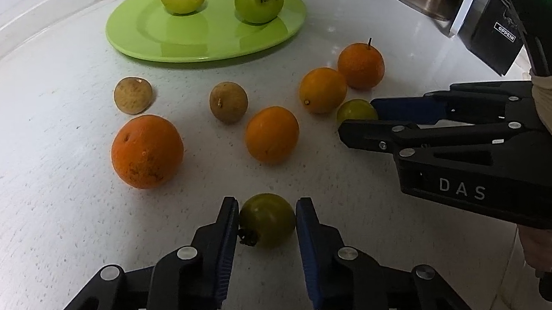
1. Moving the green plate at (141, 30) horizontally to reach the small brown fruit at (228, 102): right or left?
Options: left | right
right
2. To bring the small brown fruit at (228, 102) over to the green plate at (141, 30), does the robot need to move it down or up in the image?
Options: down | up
up
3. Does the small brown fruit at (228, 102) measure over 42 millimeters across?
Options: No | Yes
No
